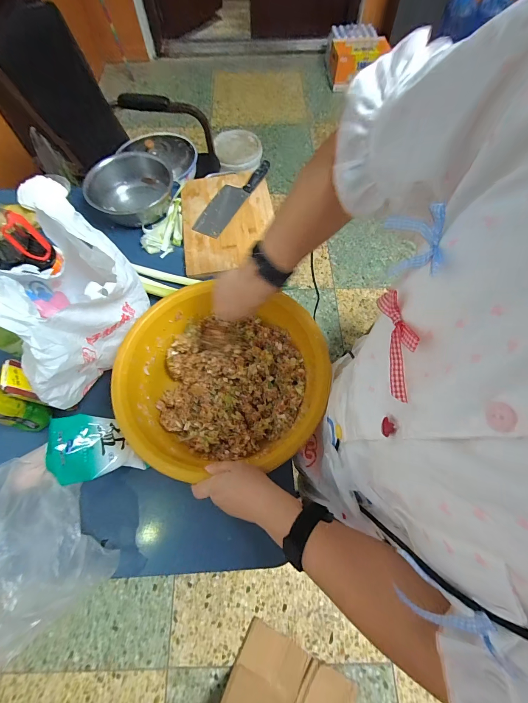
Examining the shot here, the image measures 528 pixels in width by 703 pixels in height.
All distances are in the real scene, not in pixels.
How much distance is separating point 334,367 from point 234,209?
533mm

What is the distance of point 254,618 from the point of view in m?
1.032

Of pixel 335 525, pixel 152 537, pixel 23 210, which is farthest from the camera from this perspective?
pixel 23 210

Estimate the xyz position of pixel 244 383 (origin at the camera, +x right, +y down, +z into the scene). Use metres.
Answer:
(-0.037, 0.062, 0.578)

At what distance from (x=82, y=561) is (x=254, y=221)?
0.752m

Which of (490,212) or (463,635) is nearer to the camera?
(490,212)

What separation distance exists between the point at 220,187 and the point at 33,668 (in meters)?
1.605

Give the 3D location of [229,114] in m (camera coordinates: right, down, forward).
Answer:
(-0.241, -1.653, 2.101)

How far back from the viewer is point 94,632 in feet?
3.332

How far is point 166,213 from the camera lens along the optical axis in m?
0.802

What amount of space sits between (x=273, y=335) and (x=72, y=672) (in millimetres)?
1308

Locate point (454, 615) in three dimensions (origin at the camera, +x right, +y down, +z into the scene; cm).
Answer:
(14.3, 19.9, 22.6)

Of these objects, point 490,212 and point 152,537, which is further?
point 152,537

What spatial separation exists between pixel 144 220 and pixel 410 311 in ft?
2.460

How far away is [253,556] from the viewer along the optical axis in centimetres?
50.3

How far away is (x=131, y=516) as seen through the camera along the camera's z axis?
0.561 metres

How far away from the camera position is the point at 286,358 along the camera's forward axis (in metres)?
0.571

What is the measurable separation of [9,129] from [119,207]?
1.241m

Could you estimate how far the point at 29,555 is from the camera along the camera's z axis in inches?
16.06

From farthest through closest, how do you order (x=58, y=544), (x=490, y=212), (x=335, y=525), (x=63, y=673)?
(x=63, y=673)
(x=58, y=544)
(x=335, y=525)
(x=490, y=212)

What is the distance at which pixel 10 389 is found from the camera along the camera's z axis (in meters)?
0.481

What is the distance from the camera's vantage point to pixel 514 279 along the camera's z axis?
0.171 metres

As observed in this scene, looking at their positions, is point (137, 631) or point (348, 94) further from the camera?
point (137, 631)
